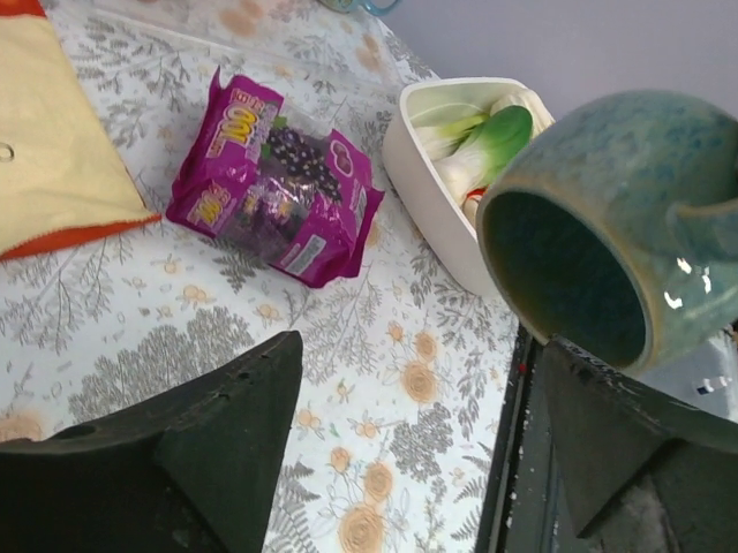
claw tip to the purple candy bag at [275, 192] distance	273 mm
